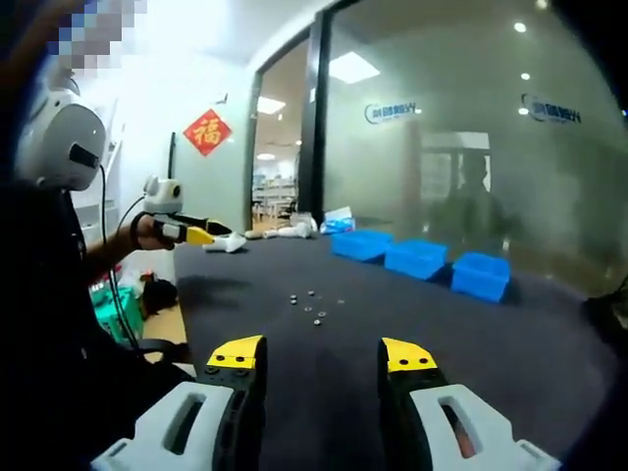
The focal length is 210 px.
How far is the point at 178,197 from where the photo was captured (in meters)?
0.32

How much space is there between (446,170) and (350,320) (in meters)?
0.58

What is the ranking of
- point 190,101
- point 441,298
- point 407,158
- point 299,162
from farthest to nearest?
point 190,101 → point 299,162 → point 407,158 → point 441,298

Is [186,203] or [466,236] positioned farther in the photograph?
[186,203]

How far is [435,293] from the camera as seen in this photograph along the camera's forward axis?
0.34 metres

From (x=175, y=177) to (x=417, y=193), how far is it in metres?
1.72

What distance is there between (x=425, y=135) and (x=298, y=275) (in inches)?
24.50

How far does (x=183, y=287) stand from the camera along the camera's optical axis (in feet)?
1.01

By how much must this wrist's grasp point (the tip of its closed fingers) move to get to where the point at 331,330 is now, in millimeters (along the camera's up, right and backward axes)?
(-52, -2, -111)

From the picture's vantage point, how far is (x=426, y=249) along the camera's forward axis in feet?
1.67

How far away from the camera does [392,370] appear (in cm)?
7.3

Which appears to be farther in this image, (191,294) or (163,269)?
(163,269)

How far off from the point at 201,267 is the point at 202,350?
0.29 m

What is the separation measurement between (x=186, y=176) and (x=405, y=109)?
162.6 cm

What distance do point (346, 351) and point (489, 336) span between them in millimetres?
197

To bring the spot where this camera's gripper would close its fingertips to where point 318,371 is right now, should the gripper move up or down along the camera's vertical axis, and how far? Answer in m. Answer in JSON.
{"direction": "down", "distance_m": 0.067}

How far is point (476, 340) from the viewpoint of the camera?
0.19 metres

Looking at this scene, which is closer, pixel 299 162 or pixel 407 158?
pixel 407 158

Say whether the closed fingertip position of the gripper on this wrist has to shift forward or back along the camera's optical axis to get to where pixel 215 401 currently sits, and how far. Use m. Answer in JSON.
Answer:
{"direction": "back", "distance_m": 0.085}

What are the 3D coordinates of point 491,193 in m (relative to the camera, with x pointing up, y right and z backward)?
(0.145, 0.503, -0.463)

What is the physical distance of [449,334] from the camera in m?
0.21

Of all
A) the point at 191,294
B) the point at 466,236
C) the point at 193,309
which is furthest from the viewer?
the point at 466,236

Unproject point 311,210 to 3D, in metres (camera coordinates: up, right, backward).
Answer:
(0.159, -0.062, -1.043)

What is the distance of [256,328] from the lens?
232 millimetres

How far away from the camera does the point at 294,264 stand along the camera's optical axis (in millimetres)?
483

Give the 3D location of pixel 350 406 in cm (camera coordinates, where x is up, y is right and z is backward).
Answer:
(-13.2, 2.2, -12.7)

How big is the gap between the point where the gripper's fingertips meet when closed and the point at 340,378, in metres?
0.08
